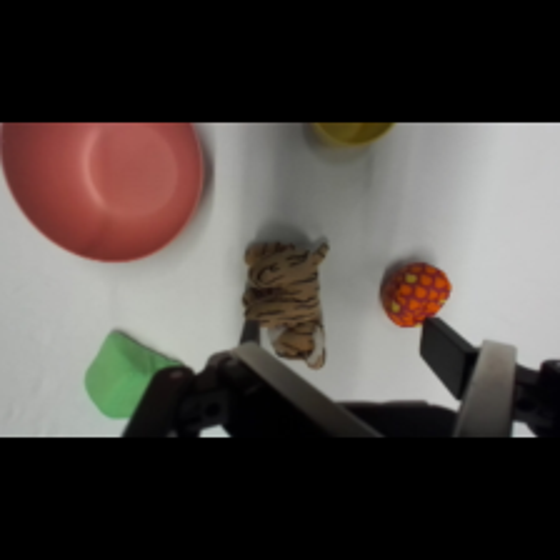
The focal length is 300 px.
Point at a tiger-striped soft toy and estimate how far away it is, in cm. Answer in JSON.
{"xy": [283, 291], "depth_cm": 29.1}
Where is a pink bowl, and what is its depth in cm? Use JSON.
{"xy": [101, 191], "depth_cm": 31.7}
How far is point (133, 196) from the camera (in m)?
0.319
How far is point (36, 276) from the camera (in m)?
0.340
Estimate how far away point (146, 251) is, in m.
0.284
